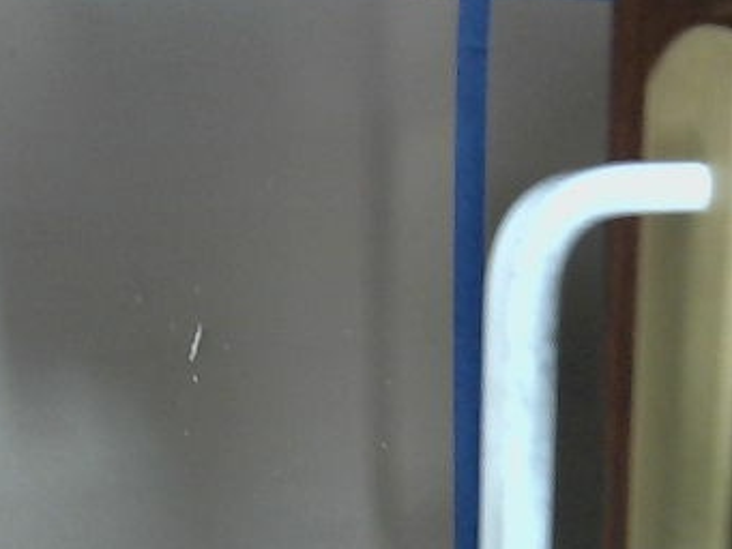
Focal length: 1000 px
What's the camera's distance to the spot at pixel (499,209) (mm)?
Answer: It's 312 mm away.
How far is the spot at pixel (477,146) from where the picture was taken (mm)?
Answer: Its depth is about 309 mm.
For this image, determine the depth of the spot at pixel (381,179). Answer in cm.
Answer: Approximately 30 cm.
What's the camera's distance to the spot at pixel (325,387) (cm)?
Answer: The depth is 30 cm.
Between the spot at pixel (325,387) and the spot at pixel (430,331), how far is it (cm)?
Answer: They're about 4 cm apart.
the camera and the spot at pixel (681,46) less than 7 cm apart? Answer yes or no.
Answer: no
